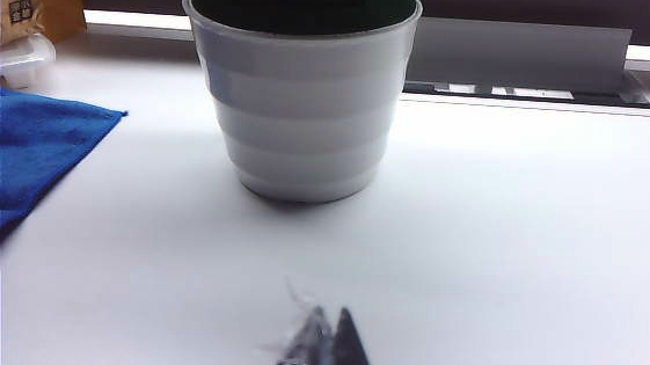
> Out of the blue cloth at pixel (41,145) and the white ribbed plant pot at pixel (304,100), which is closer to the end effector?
the white ribbed plant pot
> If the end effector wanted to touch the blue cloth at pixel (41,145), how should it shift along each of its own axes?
left: 0.266 m, down: 0.145 m and forward: 0.294 m
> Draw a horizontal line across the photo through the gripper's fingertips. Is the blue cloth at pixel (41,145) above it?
yes
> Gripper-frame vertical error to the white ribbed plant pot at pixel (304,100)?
down: 0.067 m
